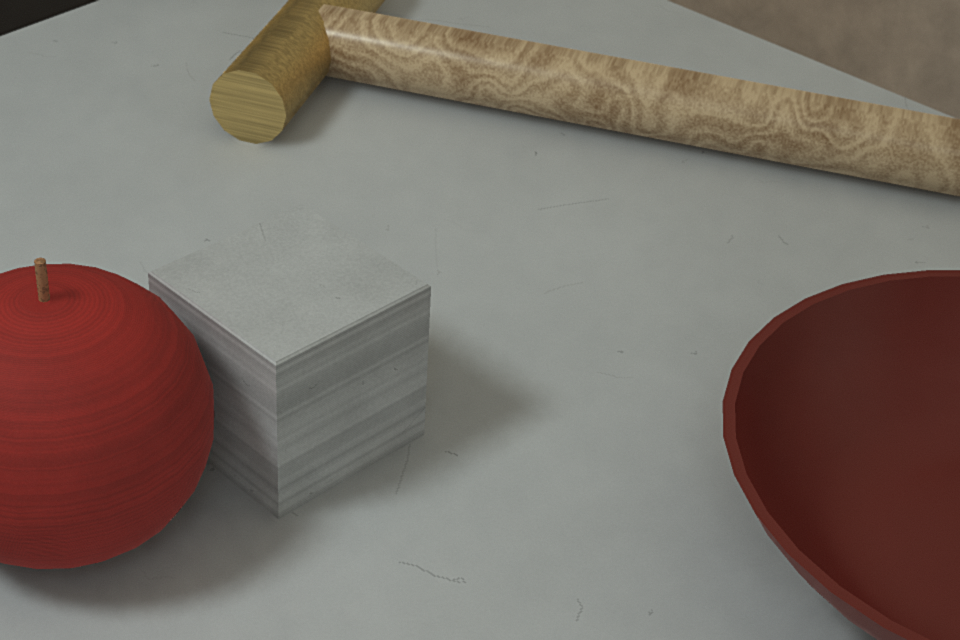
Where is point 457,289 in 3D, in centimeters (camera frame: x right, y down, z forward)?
(-0.7, -0.9, 50.2)

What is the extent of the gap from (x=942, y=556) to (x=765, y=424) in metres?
0.053

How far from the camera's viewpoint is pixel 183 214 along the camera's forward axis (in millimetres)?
526

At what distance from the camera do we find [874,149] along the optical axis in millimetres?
549

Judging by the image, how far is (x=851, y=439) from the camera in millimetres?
441

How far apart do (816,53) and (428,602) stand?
168.1cm

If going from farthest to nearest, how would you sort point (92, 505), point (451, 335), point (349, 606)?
point (451, 335) > point (349, 606) > point (92, 505)

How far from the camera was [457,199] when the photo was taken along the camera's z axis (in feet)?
1.778

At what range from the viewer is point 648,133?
0.571 metres

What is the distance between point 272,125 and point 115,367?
0.204 m

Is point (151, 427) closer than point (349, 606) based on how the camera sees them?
Yes

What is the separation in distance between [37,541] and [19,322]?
1.88 inches

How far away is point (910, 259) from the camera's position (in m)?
0.528

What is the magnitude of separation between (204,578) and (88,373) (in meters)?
0.064

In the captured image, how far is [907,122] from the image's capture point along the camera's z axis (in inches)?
21.60

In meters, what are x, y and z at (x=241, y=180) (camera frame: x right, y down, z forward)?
(-0.076, -0.045, 0.544)

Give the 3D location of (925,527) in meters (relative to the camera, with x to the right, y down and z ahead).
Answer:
(0.111, 0.052, 0.423)

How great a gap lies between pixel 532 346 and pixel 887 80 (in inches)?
60.94

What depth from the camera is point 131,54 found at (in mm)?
609

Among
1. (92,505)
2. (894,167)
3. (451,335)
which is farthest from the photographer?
(894,167)

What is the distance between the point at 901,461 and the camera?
443 millimetres

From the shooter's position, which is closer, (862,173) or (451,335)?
(451,335)
